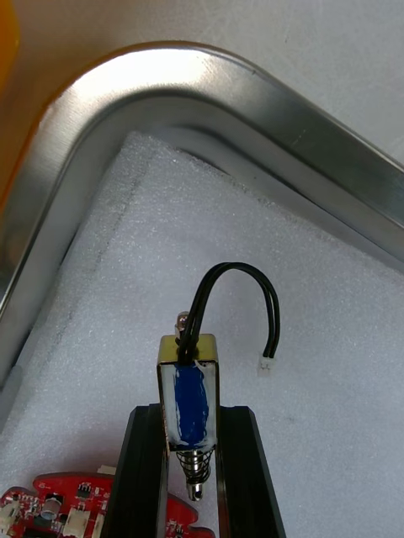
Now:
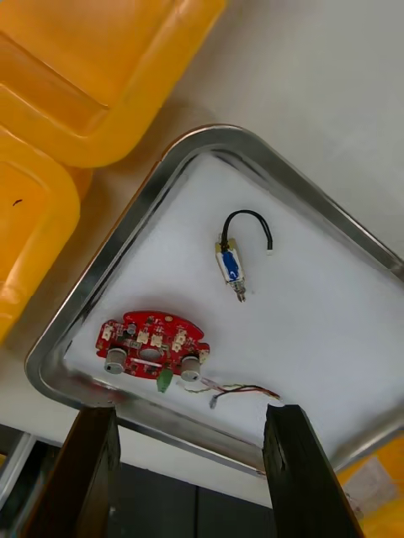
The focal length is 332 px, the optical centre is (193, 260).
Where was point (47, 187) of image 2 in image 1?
out of view
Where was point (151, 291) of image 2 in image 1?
[93, 424]
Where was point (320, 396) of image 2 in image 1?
out of view
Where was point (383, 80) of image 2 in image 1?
out of view
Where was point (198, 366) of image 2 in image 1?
out of view
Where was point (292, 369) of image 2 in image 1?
out of view
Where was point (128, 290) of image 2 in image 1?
[50, 424]
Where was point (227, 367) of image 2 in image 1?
out of view
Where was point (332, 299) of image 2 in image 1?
out of view
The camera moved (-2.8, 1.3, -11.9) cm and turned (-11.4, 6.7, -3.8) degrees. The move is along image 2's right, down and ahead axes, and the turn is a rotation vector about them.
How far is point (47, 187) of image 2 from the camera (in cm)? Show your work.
Match in image 1: out of view, so can't triangulate
Estimated depth ≈ 15.2 cm
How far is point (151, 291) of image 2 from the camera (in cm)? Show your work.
Match in image 1: (93, 424)
Lens distortion: small
With the camera's turn undone = (93, 424) rotated by (11.4, -6.7, 3.8) degrees = (50, 346)
Parallax in x = 50 − 151 = -101 px
Pixels from centre = 50 − 193 = -143 px
Depth = (focal length × move right − pixels from centre × move ahead) ÷ parallax = (332 × (-2.8) − (-143) × (-11.9)) ÷ (-101) = (-929.6 − 1701.7) ÷ (-101) = -2631.3 ÷ (-101) = 26.1 cm
